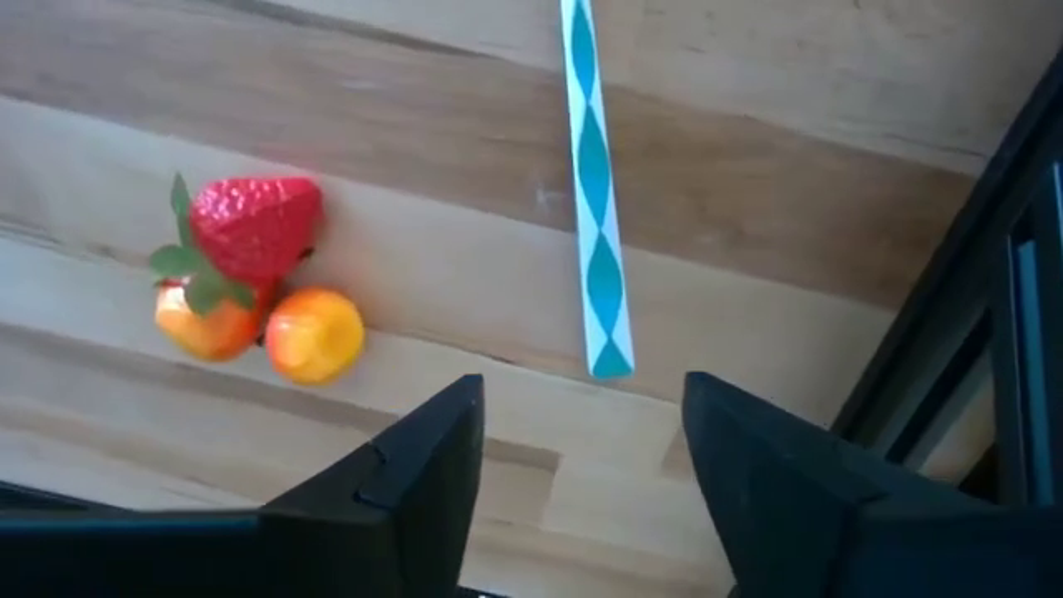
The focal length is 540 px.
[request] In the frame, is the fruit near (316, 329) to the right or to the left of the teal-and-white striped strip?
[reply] left
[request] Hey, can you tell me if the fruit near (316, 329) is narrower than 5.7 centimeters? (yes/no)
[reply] yes
